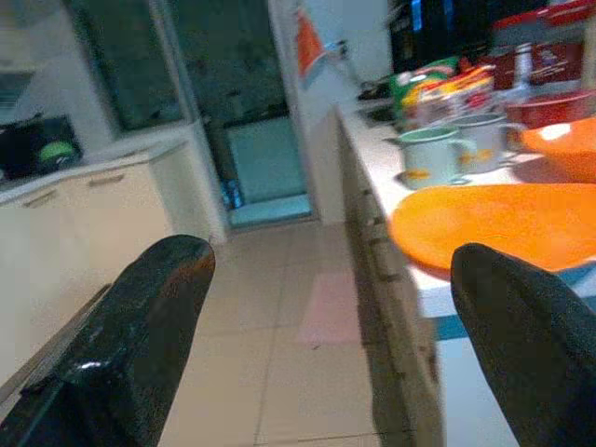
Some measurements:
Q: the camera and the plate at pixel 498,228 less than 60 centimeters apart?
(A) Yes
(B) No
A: (A)
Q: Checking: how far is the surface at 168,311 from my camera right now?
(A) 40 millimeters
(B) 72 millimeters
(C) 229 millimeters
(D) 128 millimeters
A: (B)
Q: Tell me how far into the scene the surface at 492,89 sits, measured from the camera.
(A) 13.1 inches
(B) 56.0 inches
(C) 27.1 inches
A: (C)
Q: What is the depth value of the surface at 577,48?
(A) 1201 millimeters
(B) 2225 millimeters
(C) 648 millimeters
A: (C)
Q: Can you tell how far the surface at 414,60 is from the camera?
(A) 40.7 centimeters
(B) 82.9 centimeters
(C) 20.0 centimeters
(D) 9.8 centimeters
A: (B)
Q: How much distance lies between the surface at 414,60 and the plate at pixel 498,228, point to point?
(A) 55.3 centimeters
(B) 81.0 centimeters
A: (A)
